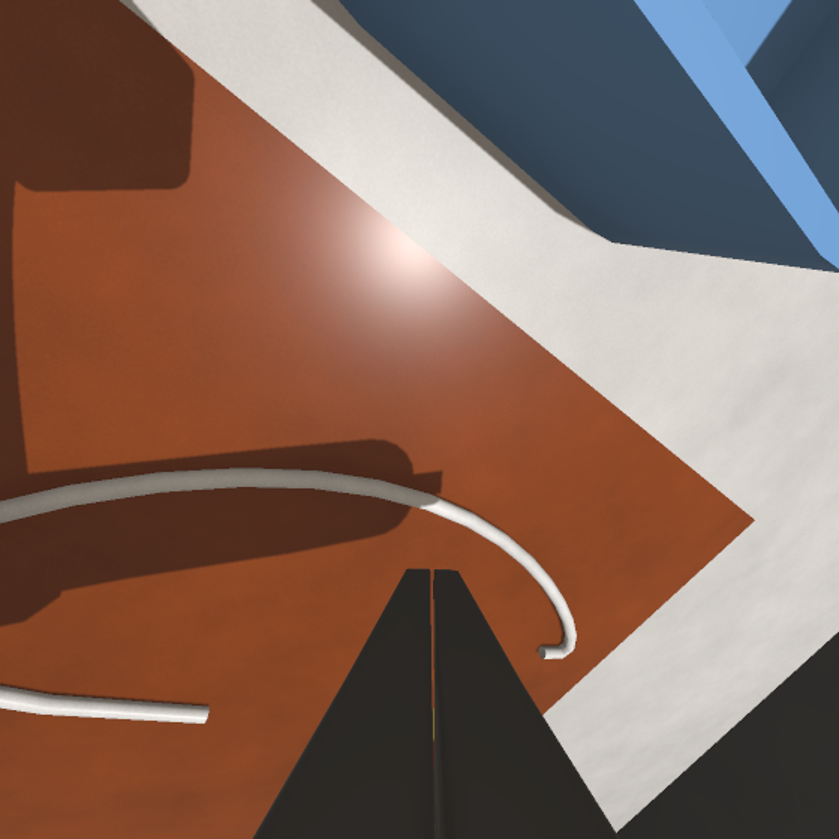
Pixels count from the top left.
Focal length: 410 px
For the jaws to reach the spot at (84, 661), they need to travel 13.4 cm to the left, 6.0 cm down and 0.9 cm forward.
Projected onto the approach axis, the distance from the fingertips to the spot at (2, 156) comes to 2.0 cm.
The depth of the spot at (694, 477) is 20.2 cm.
